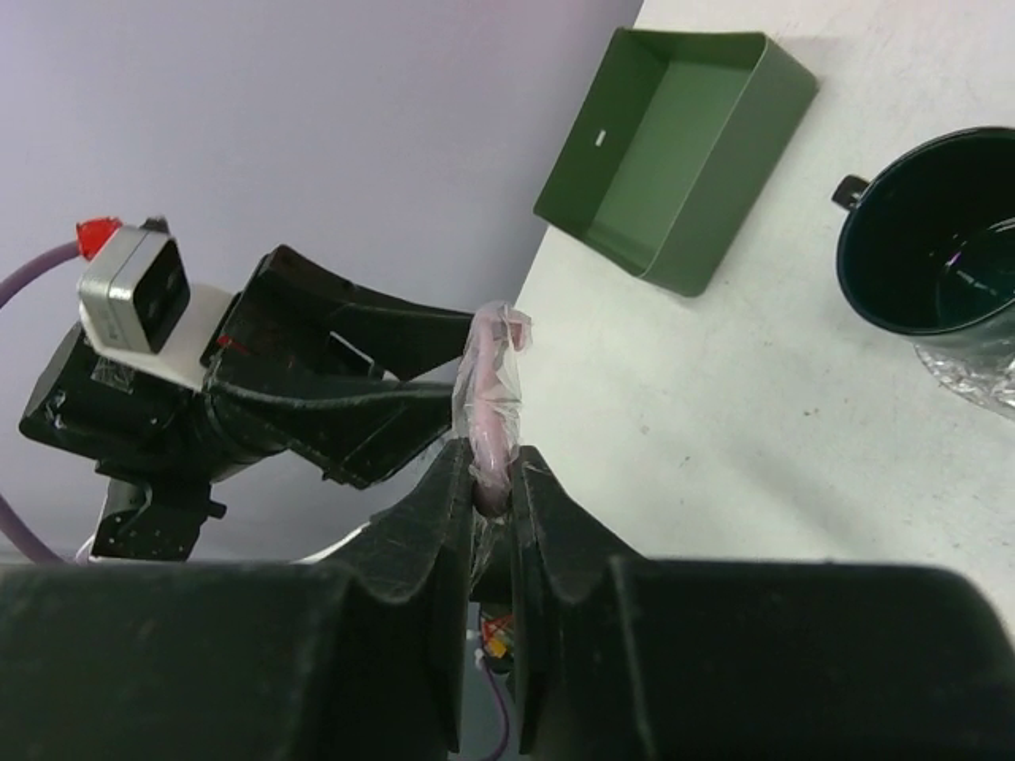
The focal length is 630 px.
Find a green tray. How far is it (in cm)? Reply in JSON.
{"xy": [689, 118], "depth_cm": 54.5}
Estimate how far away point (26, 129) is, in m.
0.553
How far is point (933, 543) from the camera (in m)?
0.307
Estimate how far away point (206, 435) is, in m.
0.331
